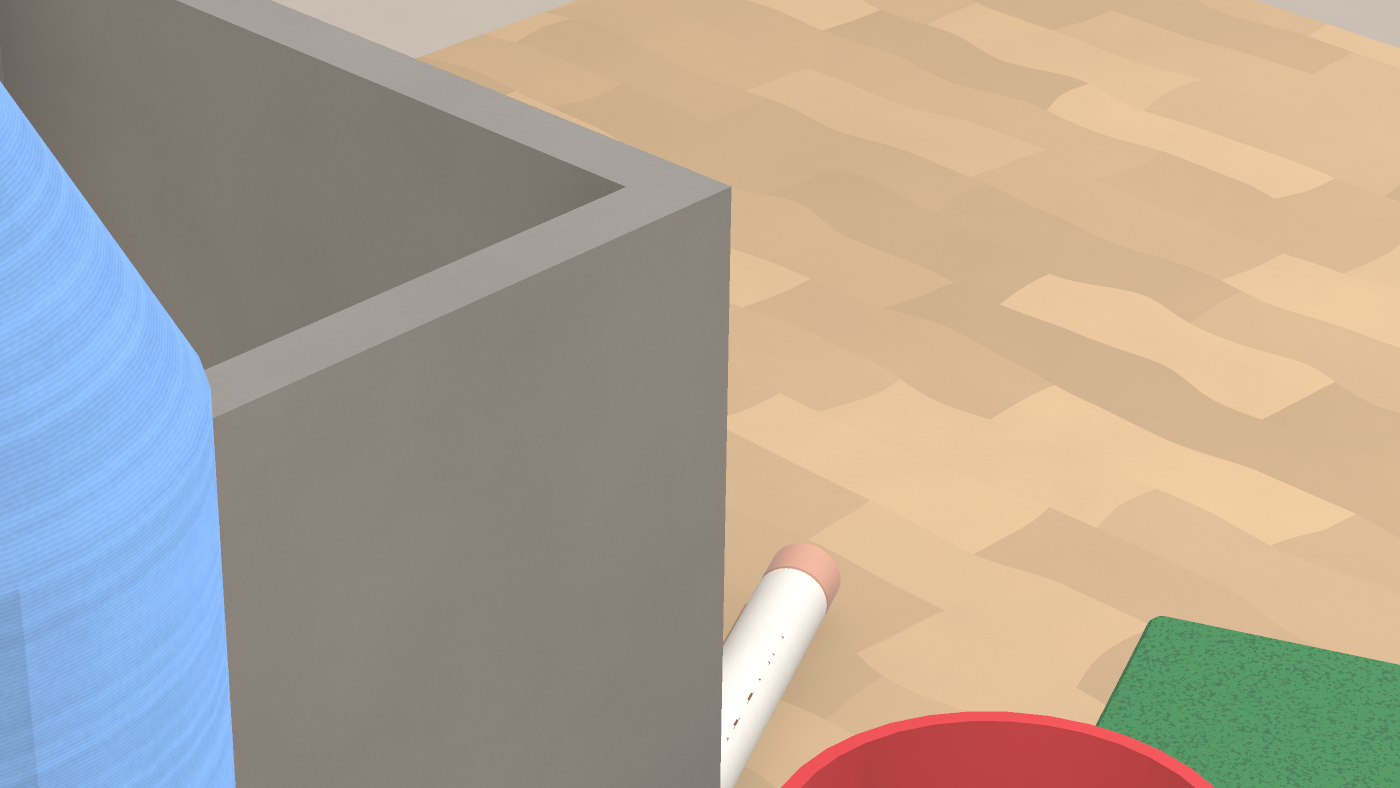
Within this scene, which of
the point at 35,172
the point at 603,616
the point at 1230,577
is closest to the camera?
the point at 35,172

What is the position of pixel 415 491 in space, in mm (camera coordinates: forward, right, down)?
(545, -45, 15)

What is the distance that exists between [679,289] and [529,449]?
39 millimetres

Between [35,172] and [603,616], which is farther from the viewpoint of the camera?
[603,616]

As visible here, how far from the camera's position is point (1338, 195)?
0.979 metres

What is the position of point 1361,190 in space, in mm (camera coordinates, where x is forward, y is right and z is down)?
(982, 188, -58)

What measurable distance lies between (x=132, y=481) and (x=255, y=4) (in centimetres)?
30.1

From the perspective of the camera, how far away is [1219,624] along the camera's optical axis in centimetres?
77.8

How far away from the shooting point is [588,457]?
0.575 metres

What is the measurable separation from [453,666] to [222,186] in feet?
0.440

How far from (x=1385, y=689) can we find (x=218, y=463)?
0.292 m

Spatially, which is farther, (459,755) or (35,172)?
(459,755)

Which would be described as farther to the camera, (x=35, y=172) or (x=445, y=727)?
(x=445, y=727)

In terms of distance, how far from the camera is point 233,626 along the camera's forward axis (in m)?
0.524

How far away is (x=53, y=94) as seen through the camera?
2.256 ft

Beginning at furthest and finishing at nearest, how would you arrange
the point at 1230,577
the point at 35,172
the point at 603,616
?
the point at 1230,577, the point at 603,616, the point at 35,172

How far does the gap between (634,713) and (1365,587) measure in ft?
0.810

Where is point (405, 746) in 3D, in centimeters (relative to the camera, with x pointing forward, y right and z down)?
(56.5, -4.8, 5.8)

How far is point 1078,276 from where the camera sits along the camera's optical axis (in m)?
0.932

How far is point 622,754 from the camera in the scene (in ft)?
2.003

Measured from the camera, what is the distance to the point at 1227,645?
2.359ft

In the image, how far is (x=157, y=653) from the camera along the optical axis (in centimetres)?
36.7

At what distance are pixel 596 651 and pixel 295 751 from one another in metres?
0.069
